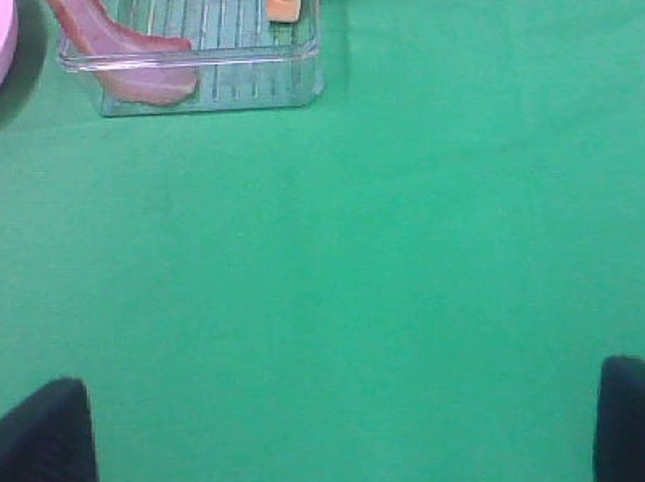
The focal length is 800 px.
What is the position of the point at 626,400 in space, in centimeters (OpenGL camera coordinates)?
(4.1, -2.1, -10.9)

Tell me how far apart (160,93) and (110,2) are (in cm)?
9.2

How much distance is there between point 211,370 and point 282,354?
0.032 m

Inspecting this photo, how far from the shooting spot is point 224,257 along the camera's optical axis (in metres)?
0.385

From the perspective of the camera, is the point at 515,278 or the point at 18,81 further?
the point at 18,81

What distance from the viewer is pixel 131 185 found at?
16.16 inches

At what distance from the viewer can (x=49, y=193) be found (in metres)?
0.411

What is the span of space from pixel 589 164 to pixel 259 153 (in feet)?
0.548

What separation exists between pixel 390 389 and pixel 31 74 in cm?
27.3

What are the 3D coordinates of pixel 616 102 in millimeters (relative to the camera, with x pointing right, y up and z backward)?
(155, 73, -422)

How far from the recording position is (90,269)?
38.5 cm

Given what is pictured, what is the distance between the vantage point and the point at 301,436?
0.337m

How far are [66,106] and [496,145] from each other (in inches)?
9.17

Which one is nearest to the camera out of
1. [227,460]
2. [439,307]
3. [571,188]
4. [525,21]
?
[227,460]

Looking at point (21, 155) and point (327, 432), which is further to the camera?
point (21, 155)

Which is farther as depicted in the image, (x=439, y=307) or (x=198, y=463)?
(x=439, y=307)

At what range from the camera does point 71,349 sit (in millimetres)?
364

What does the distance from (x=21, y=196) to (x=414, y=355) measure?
0.701 feet

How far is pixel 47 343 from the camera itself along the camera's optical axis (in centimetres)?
36.6

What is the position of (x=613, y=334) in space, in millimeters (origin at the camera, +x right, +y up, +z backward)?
(127, -41, -352)

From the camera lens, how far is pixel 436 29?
1.501ft

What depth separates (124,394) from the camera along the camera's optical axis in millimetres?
351

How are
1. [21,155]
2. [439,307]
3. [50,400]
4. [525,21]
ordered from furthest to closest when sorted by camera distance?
[525,21], [21,155], [439,307], [50,400]
